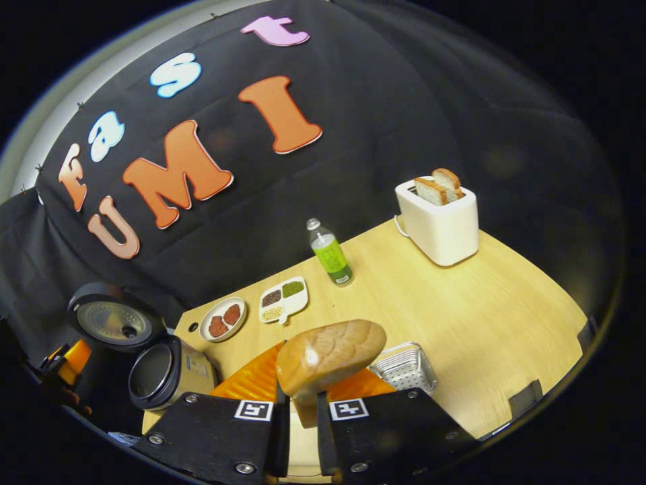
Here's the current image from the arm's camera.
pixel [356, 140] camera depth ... 63.6 cm
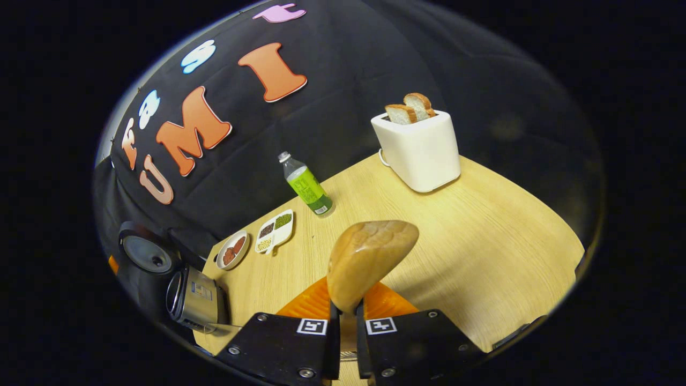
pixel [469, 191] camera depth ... 28.4 cm
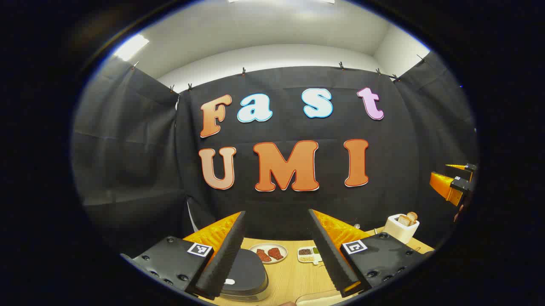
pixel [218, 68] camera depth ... 100.0 cm
